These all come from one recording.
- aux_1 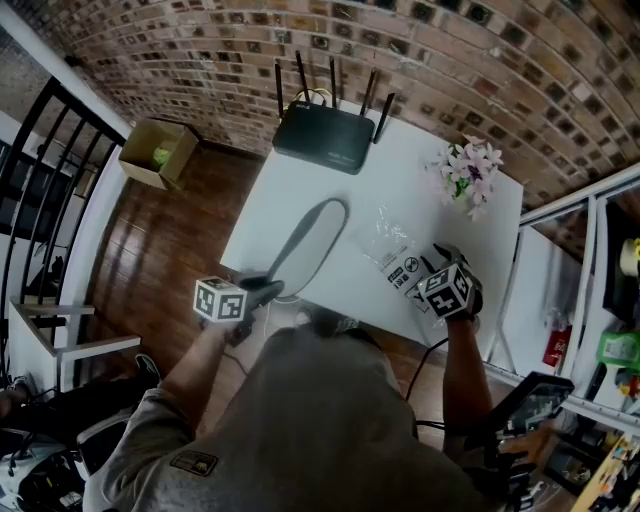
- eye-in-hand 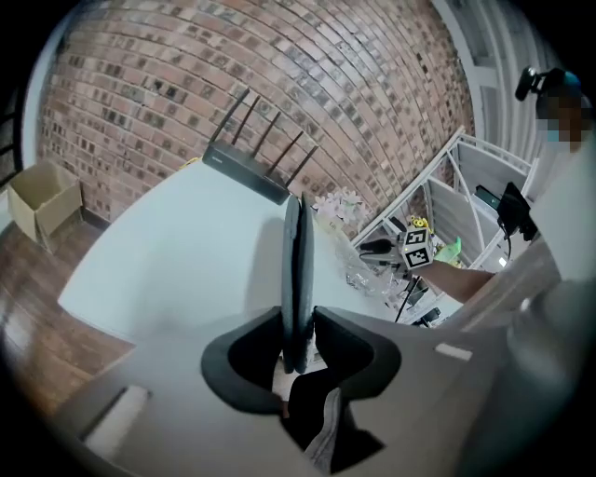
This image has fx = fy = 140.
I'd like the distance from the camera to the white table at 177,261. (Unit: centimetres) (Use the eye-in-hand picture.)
11.4 centimetres.
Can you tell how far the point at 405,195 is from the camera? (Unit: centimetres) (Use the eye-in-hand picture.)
75.1 centimetres.
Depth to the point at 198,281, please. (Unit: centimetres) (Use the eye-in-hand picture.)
11.9 centimetres.
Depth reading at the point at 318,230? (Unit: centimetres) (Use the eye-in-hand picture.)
51.1 centimetres.
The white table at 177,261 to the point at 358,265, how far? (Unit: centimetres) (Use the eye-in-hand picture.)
60.1 centimetres.
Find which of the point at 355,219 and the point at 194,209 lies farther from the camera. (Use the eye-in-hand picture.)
The point at 355,219.
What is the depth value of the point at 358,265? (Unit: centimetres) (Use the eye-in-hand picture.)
56.7 centimetres.
